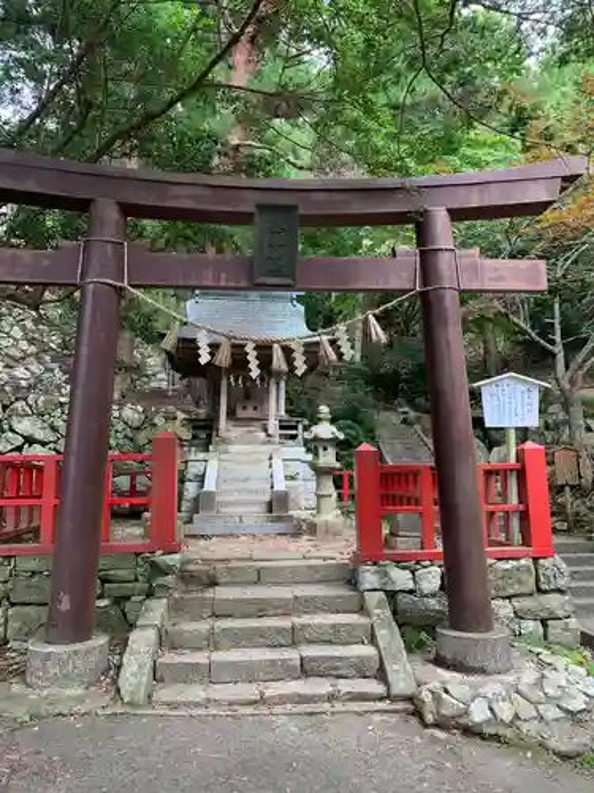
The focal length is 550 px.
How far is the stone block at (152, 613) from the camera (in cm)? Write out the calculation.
Edge pixels: (138, 614), (168, 614)
True size ~ 26.1 cm
Size in the image = 168 - 138 = 30 px
Distance = focal length * true size / size in the image = 550 * 26.1 / 30 = 478.5 cm
